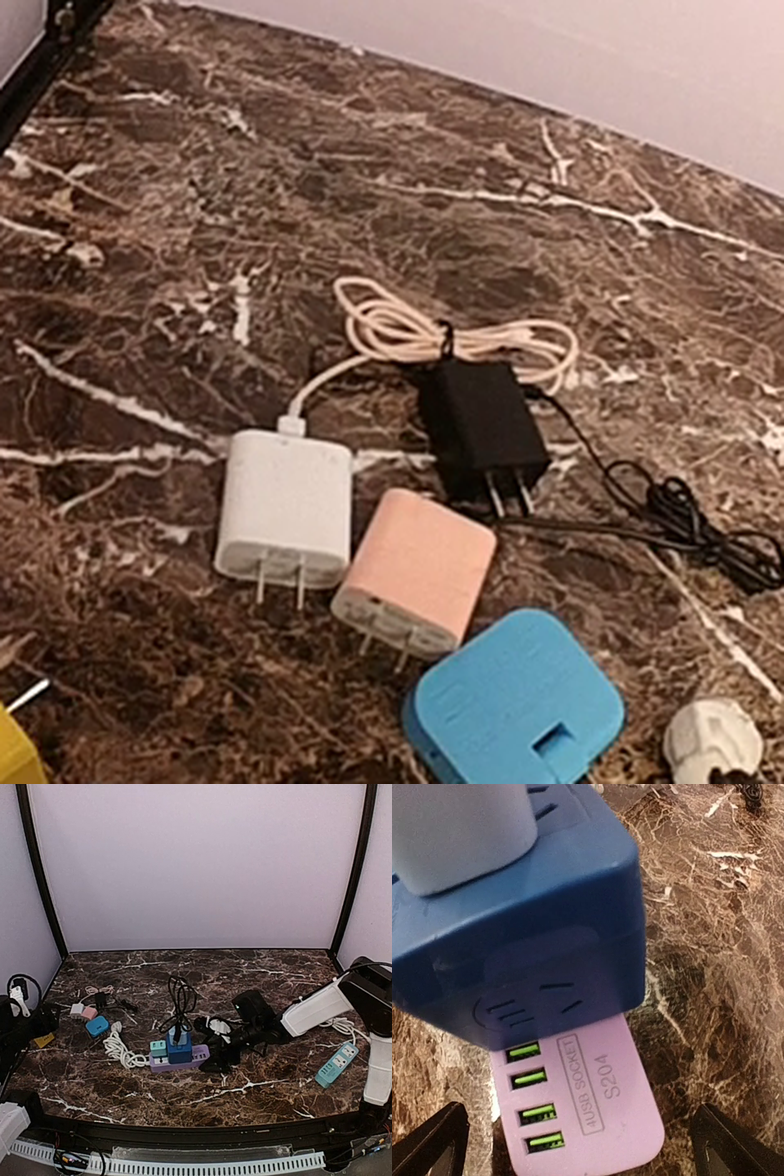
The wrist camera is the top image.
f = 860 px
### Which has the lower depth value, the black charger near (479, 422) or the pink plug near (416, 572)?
The pink plug is nearer.

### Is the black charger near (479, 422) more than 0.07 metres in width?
No.

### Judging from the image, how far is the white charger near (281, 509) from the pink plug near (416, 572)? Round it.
Around 0.05 metres.

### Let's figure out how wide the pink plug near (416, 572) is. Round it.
About 0.04 metres.

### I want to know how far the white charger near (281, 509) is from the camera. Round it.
About 0.27 metres from the camera.

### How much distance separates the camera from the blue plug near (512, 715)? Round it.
Its depth is about 0.25 metres.

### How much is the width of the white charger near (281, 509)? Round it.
It measures about 0.04 metres.

